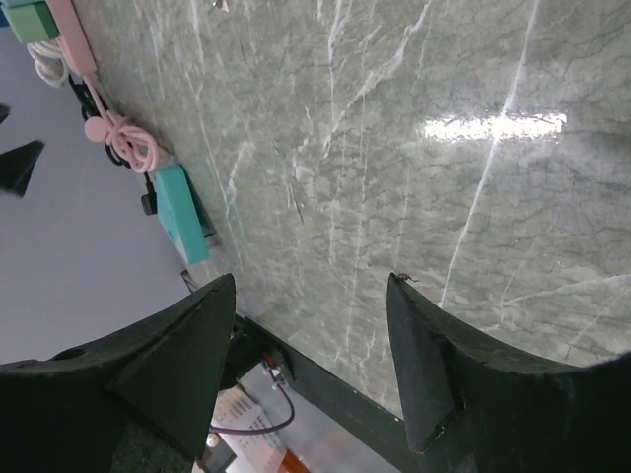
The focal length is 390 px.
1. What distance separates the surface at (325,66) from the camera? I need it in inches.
The depth is 9.1 in.
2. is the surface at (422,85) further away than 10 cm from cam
yes
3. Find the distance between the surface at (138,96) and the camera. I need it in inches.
Close to 19.3 in.
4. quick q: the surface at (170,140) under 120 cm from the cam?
yes
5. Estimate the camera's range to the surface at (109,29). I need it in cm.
Roughly 44.4 cm from the viewpoint.
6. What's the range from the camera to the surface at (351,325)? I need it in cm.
Depth: 38.5 cm.
